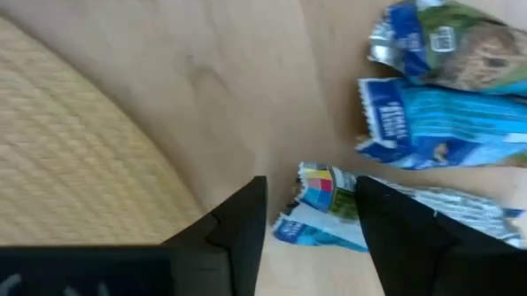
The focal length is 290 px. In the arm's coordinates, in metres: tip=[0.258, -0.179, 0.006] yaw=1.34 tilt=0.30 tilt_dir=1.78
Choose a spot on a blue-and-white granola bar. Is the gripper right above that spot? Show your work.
Blue-and-white granola bar: pixel (323, 197)
Going straight down, the gripper lands at: (312, 186)
Offset right in the image ≈ 0.001 m
Offset up in the image ≈ -0.002 m
Image right, in the arm's axes = (cos(yaw), sin(yaw)) = (cos(1.34), sin(1.34)) = (0.229, 0.973)
Image up, in the arm's axes = (-sin(yaw), cos(yaw)) = (-0.973, 0.229)
Move = offset right × image right + offset up × image up = 0.001 × (0.229, 0.973) + (-0.002) × (-0.973, 0.229) = (0.002, 0.001) m
Target = tip + move = (0.258, -0.179) + (0.002, 0.001) = (0.260, -0.178) m
Length of the move = √(0.002² + 0.001²) = 0.002 m
Lined up (within 0.02 m)? 0.002 < 0.02, so yes
